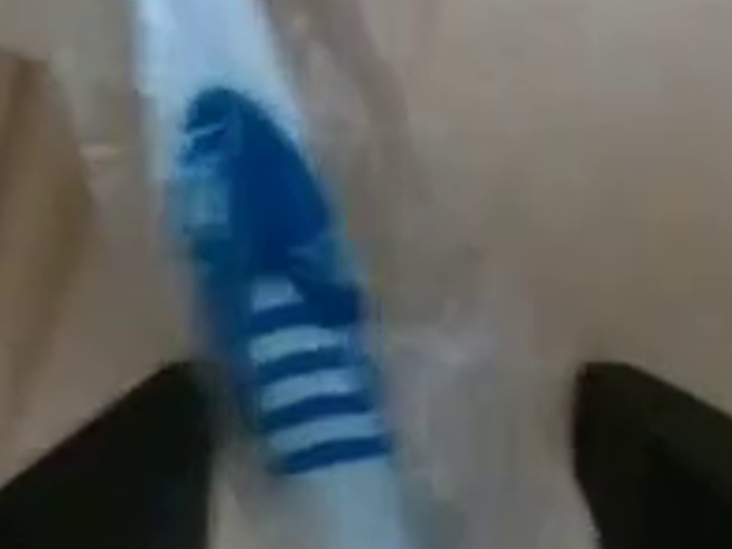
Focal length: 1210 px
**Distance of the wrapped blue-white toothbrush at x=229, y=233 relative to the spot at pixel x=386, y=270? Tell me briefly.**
Roughly 0.5 in.

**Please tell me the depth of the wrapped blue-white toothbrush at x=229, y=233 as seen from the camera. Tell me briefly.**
Somewhere near 3.8 in.

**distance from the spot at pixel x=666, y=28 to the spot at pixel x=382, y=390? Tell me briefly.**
1.5 in or so.

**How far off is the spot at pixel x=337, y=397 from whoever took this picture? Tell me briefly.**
Close to 4.0 in.

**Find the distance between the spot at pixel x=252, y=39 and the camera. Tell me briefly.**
3.7 in or so.

